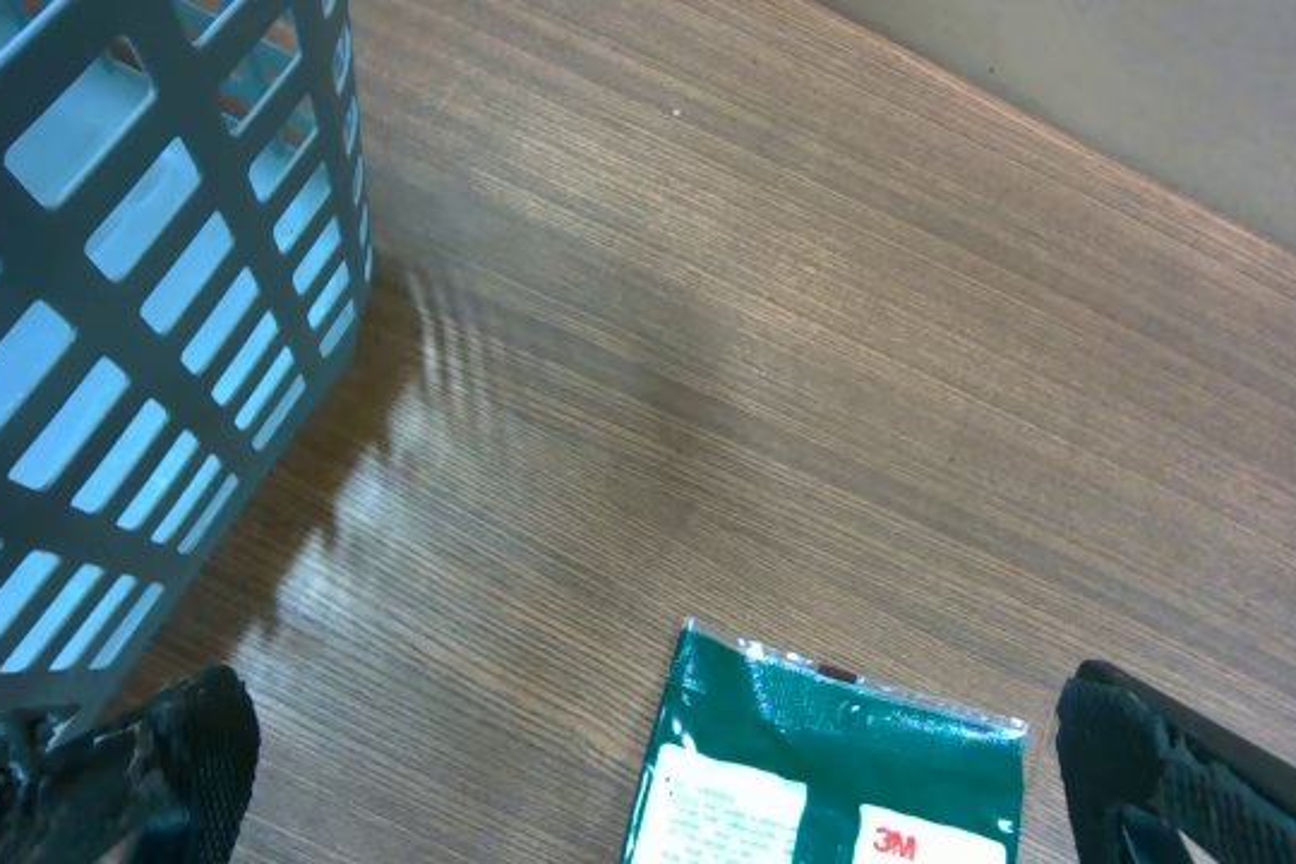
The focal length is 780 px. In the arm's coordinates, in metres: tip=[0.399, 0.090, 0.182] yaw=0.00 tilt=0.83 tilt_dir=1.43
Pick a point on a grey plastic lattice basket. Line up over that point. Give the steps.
Grey plastic lattice basket: at (135, 248)
Going straight down, the gripper lands at: (575, 725)
Error right in the picture ≈ -0.094 m
Error up in the picture ≈ 0.081 m
Picture right, in the arm's axes = (cos(yaw), sin(yaw)) = (cos(0.00), sin(0.00)) = (1.000, 0.000)
Picture up, in the arm's axes = (-sin(yaw), cos(yaw)) = (0.000, 1.000)
Move = error right · picture right + error up · picture up = -0.094 · (1.000, 0.000) + 0.081 · (0.000, 1.000) = (-0.094, 0.081) m
Goal = tip + move = (0.399, 0.090) + (-0.094, 0.081) = (0.305, 0.171) m
Length of the move = √((-0.094)² + 0.081²) = 0.124 m
Lined up already (within 0.02 m)? 0.124 ≥ 0.02, so no
